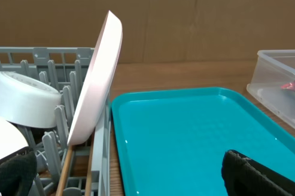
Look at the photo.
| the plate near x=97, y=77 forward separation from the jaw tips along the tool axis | 4.1 in. |
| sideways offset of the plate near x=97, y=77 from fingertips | Left: 1.3 in. |
